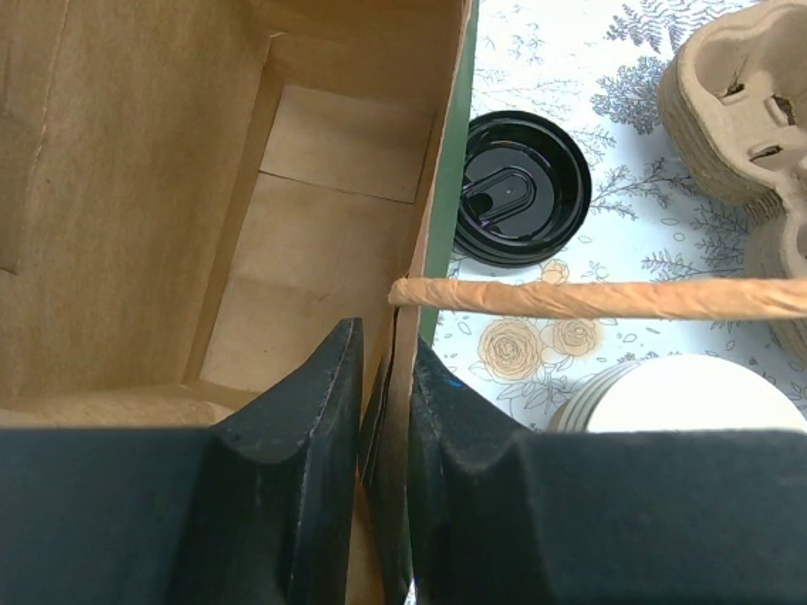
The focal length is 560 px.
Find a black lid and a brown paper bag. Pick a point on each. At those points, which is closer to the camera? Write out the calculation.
Black lid: at (526, 189), depth ≈ 33.9 cm
Brown paper bag: at (193, 111), depth ≈ 24.1 cm
Comparison: 24.1 < 33.9
Closer: brown paper bag
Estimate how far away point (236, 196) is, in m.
0.303
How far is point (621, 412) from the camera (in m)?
0.211
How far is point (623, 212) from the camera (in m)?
0.361
